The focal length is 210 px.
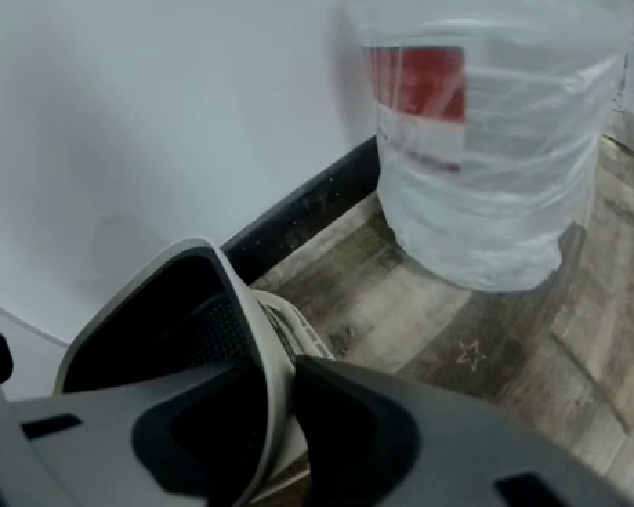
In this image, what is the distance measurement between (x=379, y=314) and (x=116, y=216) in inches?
14.16

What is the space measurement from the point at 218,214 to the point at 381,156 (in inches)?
8.75

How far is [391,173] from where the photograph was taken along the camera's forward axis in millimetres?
221

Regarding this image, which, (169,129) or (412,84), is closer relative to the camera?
(412,84)

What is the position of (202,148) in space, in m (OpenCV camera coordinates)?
(-0.127, -0.123, 0.199)

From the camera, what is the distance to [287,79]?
0.686 ft

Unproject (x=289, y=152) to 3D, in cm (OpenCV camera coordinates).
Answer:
(-3.4, -13.9, 26.8)

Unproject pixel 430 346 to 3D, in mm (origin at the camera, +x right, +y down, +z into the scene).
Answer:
(148, 116, 246)

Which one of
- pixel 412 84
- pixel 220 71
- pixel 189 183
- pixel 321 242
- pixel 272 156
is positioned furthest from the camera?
pixel 321 242

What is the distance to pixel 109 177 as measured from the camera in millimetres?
149

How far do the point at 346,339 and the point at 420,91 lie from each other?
0.278m

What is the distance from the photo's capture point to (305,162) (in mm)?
291

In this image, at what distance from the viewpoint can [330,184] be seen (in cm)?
32.7

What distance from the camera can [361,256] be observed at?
1.081 feet

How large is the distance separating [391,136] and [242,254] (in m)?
0.250

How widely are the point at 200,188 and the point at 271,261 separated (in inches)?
6.59

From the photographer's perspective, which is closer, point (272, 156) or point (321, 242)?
point (272, 156)

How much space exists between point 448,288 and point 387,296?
0.085 m

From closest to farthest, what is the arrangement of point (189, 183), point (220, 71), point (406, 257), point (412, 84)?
point (412, 84)
point (220, 71)
point (189, 183)
point (406, 257)

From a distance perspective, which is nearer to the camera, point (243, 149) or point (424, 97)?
point (424, 97)

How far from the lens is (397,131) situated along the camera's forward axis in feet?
0.588

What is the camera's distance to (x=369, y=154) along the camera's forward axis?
339mm

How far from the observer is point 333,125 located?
281 mm
